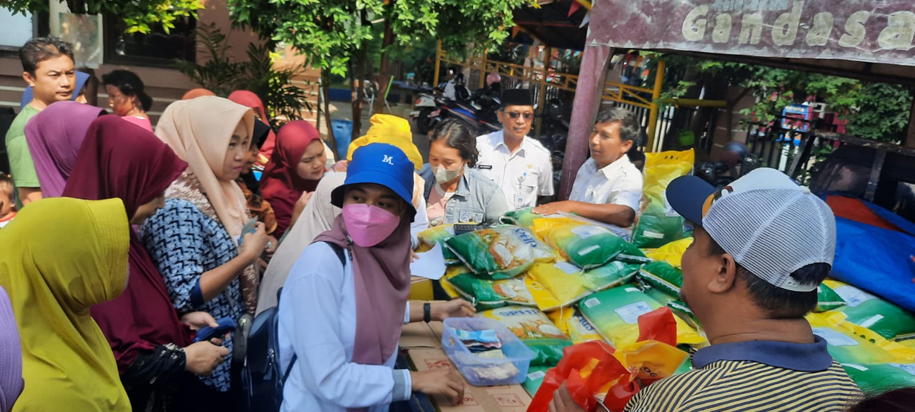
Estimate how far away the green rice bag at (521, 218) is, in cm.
350.0
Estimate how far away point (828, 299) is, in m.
2.553
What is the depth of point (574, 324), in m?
2.592
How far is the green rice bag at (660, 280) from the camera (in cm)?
266.2
